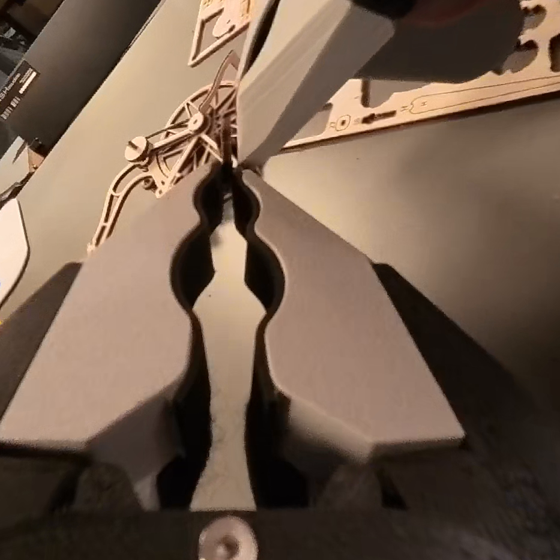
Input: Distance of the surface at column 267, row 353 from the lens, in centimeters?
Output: 7.9
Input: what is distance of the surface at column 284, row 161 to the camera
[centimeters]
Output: 22.9
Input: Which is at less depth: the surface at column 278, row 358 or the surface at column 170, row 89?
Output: surface at column 278, row 358
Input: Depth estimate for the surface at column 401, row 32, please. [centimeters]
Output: 10.8
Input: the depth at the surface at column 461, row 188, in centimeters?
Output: 16.5
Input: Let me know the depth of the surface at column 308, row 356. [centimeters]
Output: 7.9
